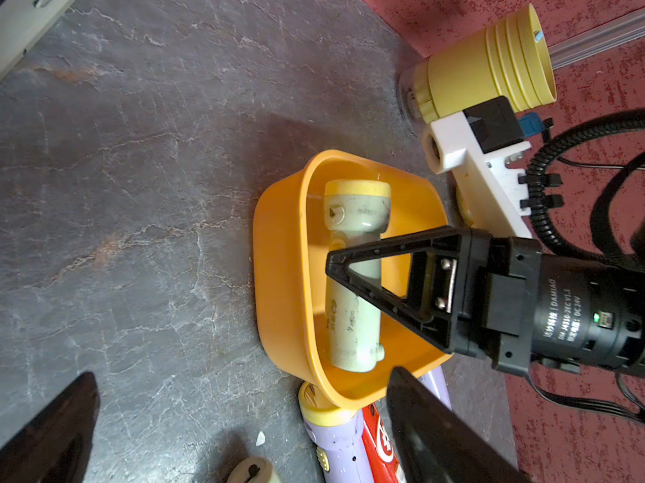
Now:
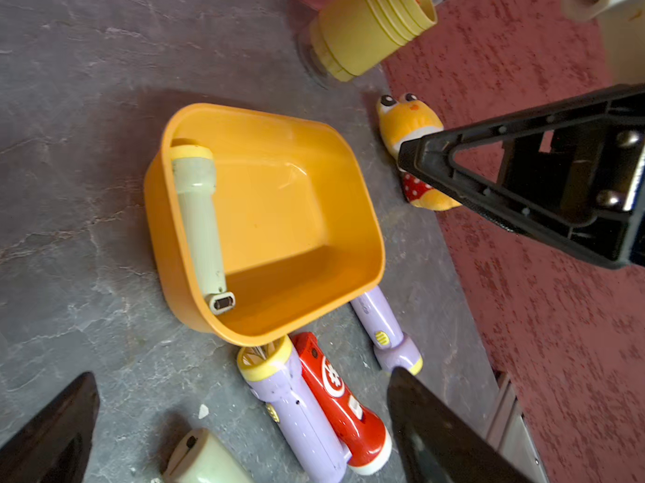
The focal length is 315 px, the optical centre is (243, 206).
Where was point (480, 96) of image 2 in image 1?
[570, 180]
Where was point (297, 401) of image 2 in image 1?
[353, 457]
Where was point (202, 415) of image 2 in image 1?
[259, 443]
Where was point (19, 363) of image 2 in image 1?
[122, 349]
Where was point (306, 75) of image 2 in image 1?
[399, 117]
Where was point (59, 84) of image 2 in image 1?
[196, 84]
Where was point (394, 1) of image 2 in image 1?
[519, 69]
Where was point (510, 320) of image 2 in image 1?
[549, 422]
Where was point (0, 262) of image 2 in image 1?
[123, 247]
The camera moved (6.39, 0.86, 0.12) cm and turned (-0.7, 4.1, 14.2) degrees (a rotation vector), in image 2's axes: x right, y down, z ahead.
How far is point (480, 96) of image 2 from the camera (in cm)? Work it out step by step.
Match in image 1: (570, 180)
Lens distortion: small
Without the rotation = (570, 180) rotated by (0.7, -4.1, -14.2) degrees = (512, 106)
Shift in x = 512 - 480 = 32 px
Pixels from centre = 512 - 243 = 269 px
Depth = (focal length × move right - pixels from centre × move ahead) / shift = (315 × 6.39 - 269 × 0.12) / 32 = (2012.85 - 32.28) / 32 = 1980.57 / 32 = 61.9 cm
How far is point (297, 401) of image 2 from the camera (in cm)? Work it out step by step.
Match in image 1: (353, 457)
Lens distortion: small, but non-square pixels can throw off triangulation
Estimated depth ≈ 24.2 cm
